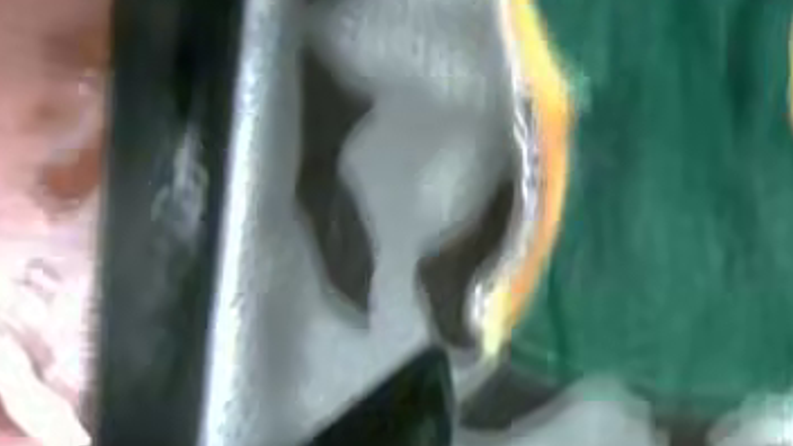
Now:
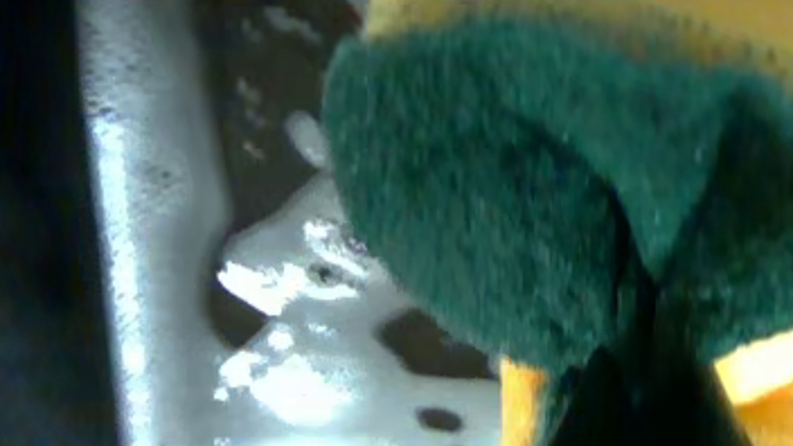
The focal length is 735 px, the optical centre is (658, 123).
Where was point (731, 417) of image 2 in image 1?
on the gripper
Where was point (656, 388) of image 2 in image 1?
on the gripper
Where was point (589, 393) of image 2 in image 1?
on the gripper
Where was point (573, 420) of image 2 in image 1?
on the gripper
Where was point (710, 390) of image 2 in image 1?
on the gripper
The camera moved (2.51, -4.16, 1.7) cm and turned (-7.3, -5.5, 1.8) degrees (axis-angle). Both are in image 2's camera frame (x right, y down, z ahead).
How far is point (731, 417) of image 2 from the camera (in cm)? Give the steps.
Same point in image 1: it moves with the camera, so can't triangulate
Depth ≈ 7.2 cm
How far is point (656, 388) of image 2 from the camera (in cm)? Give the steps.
Same point in image 1: it moves with the camera, so can't triangulate
Depth ≈ 8.0 cm
